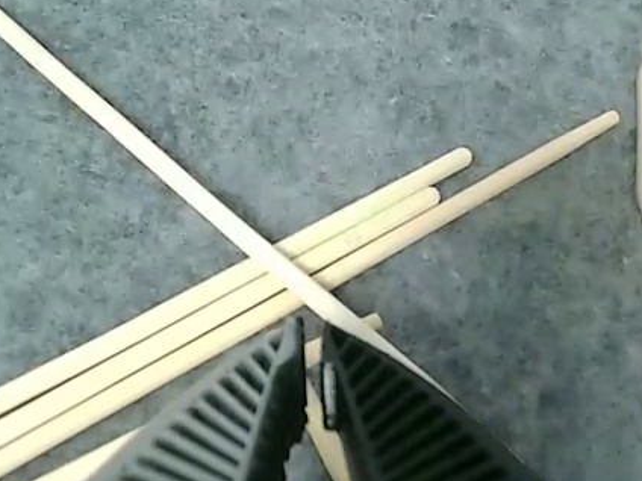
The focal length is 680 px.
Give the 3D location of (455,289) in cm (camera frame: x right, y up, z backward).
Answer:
(3.5, -1.3, -17.5)

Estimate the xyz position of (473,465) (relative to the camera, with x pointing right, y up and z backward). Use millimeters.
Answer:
(21, -31, -92)

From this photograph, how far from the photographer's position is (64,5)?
0.20 metres

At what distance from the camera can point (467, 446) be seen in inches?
3.79

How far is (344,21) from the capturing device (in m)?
0.21

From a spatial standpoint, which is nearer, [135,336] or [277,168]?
[135,336]

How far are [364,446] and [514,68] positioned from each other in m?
0.14

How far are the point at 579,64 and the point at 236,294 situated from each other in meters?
0.12

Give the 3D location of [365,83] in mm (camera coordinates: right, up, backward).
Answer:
(13, 45, -198)

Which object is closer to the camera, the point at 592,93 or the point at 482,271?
the point at 482,271

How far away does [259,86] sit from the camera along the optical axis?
0.20m

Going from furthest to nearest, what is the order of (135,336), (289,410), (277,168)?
(277,168) → (135,336) → (289,410)

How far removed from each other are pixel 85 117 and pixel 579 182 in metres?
0.14

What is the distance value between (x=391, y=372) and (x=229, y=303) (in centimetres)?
6.0

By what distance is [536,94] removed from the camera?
0.20 metres

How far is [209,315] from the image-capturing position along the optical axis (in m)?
0.17

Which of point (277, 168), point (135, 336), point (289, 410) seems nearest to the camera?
point (289, 410)

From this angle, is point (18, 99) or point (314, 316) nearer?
point (314, 316)

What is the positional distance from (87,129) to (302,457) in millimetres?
103

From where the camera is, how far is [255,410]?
108 mm

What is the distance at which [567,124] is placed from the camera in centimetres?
19.6

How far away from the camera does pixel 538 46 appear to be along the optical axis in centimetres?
20.6

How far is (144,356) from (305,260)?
0.04 m
